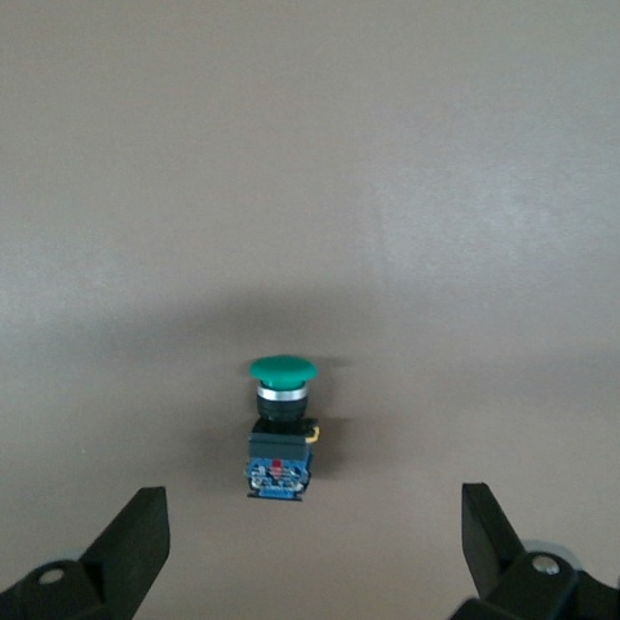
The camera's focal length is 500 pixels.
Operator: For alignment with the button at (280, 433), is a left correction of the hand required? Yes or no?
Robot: Yes
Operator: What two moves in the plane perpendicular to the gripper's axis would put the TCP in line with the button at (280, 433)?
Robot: 2.6 centimetres left, 2.2 centimetres down
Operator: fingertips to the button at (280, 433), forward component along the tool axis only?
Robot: Approx. 11.7 centimetres
